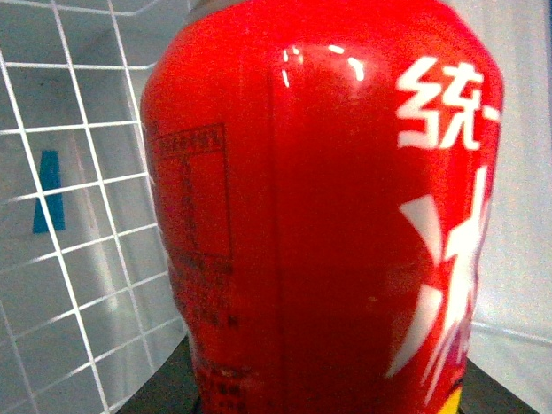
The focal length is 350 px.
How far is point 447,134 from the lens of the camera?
0.066m

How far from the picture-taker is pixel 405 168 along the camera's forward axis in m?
0.063

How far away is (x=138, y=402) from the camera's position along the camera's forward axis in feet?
0.207

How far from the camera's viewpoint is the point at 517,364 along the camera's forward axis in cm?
32.6

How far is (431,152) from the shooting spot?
0.211 ft

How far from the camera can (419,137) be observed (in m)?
0.064

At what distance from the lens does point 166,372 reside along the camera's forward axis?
0.071 meters

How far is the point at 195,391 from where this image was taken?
2.63 inches

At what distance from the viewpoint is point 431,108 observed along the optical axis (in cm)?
6.4
